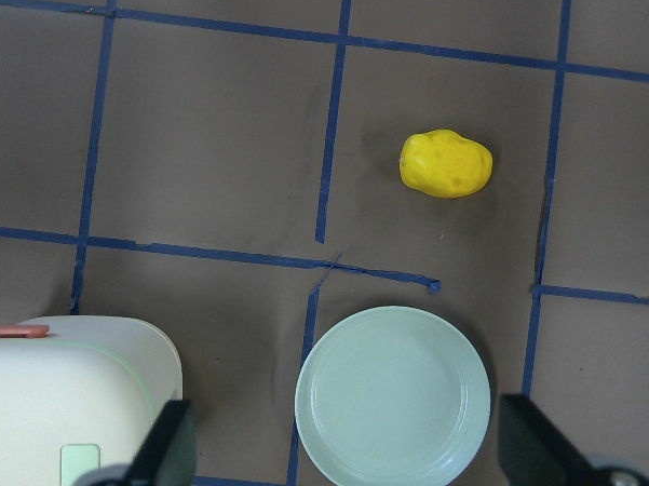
Q1. How much more forward travel do the fingers need to be level with the green button? [centimetres]
A1. 16.7cm

Q2. State whether the green button appears left or right of the gripper.
A2. left

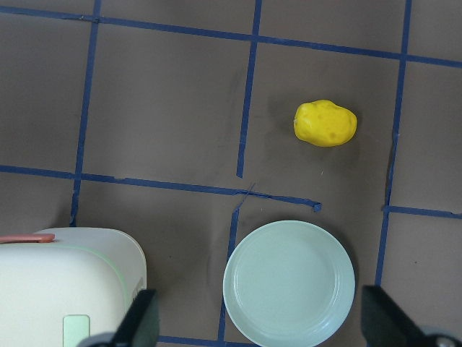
Q3. How much more forward travel do the fingers need to be level with the green button? [centimetres]
A3. 16.1cm

Q4. State whether the green button appears left or right of the gripper.
A4. left

